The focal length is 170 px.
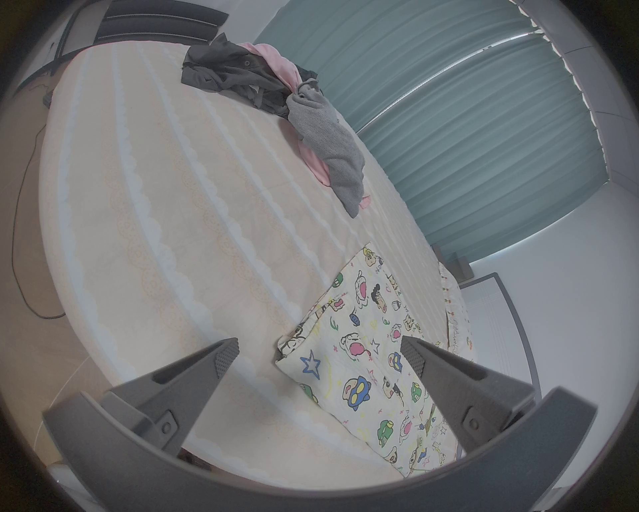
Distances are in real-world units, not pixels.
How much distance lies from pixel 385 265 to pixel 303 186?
10.02 inches

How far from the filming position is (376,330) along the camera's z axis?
28.4 centimetres

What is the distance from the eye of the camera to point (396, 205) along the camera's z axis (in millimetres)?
858

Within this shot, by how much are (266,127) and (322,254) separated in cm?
30.1

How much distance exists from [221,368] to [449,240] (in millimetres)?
1923

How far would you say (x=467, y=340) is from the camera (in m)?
0.613

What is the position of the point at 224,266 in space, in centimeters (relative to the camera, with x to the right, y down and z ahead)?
(-8.9, 1.0, 15.3)

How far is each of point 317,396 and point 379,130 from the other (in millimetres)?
1662

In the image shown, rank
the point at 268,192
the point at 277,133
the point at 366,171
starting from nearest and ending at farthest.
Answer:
the point at 268,192 → the point at 277,133 → the point at 366,171

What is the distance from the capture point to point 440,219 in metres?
1.374

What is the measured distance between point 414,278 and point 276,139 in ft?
1.978

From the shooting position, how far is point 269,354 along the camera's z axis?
147 millimetres

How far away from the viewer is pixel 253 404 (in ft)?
0.376

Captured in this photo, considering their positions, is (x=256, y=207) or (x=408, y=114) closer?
(x=256, y=207)

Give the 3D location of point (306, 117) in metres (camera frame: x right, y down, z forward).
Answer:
(-0.024, -0.276, 0.285)

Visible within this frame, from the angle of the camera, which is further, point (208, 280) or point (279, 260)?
point (279, 260)

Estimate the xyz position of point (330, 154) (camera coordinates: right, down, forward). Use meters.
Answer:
(0.025, -0.207, 0.319)

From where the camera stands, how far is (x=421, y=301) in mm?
539

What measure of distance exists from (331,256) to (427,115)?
155.1 cm

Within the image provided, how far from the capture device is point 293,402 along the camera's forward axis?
0.137 meters

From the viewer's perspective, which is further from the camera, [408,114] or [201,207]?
[408,114]

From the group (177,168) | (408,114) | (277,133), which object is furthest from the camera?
(408,114)

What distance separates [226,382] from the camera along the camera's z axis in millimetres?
111
